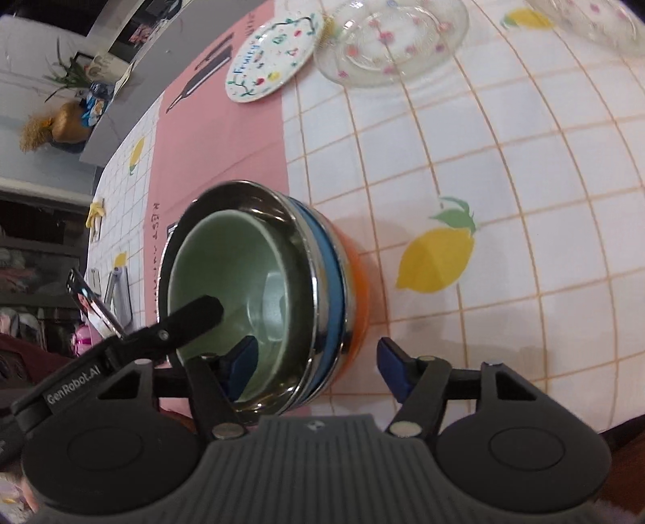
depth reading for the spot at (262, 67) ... 288 millimeters
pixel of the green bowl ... (225, 265)
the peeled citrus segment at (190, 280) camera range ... peeled citrus segment not found
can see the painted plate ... 1
